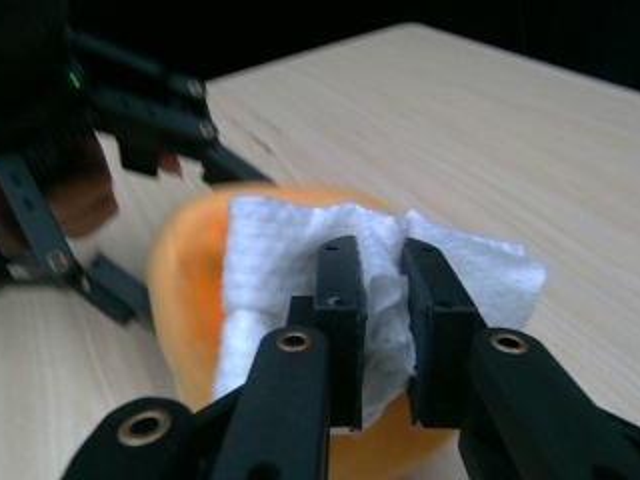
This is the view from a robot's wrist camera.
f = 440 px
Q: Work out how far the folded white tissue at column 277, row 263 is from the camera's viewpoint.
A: 98 millimeters
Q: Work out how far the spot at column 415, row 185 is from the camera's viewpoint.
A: 338 millimeters
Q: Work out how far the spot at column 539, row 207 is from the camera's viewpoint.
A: 304 millimeters
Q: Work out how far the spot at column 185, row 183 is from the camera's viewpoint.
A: 369 millimeters
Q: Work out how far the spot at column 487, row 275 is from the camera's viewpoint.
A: 112 millimeters
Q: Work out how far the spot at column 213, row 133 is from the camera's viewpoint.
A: 189 millimeters
